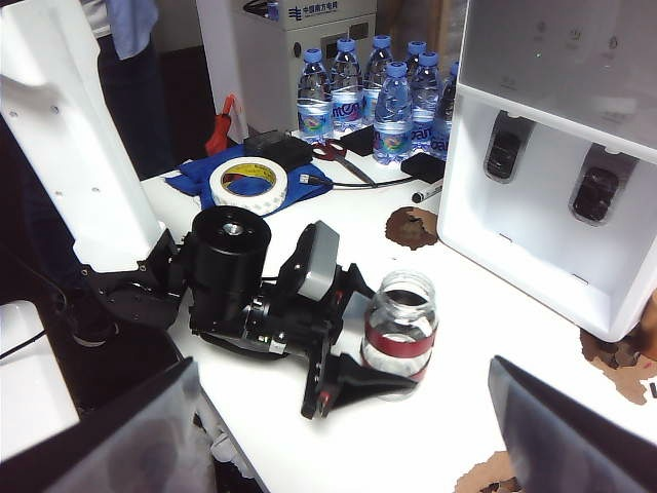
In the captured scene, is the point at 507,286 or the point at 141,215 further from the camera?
the point at 507,286

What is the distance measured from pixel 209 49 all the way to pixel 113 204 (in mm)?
2315

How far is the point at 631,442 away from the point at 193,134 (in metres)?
2.775

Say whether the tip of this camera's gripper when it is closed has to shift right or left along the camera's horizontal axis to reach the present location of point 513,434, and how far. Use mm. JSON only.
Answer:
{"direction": "right", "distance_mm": 42}

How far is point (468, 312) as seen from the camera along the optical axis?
553 mm

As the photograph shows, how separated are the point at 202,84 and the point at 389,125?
106.12 inches

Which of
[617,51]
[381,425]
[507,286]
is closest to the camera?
[617,51]

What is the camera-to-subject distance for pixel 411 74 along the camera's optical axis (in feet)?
2.727

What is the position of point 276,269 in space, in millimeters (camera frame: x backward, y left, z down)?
(-618, 77, 32)

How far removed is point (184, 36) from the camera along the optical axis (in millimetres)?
3502

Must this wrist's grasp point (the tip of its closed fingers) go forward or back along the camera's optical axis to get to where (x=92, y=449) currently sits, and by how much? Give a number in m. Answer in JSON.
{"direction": "back", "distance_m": 0.023}

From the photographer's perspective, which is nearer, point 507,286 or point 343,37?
point 507,286

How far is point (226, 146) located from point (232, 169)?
1.907 metres

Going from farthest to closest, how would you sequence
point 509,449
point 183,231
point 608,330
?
point 183,231 > point 608,330 > point 509,449

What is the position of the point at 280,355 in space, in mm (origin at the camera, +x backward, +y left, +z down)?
(-491, 56, 116)

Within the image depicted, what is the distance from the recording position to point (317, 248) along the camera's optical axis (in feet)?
1.257

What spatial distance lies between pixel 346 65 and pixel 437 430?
0.674 metres

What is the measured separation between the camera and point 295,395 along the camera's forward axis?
1.533 ft

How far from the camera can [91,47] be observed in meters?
0.338

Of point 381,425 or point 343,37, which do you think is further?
point 343,37

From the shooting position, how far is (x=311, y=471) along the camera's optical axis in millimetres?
410

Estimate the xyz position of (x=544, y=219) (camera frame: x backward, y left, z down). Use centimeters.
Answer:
(-56.4, -25.3, -3.1)

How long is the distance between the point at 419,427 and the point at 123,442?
1.327 ft

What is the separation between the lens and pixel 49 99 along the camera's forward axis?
0.313 metres

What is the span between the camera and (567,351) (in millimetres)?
509

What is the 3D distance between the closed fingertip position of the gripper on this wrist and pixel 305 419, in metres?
0.375

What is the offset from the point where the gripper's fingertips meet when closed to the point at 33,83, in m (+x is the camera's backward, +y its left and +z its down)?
(-0.200, 0.181, -0.139)
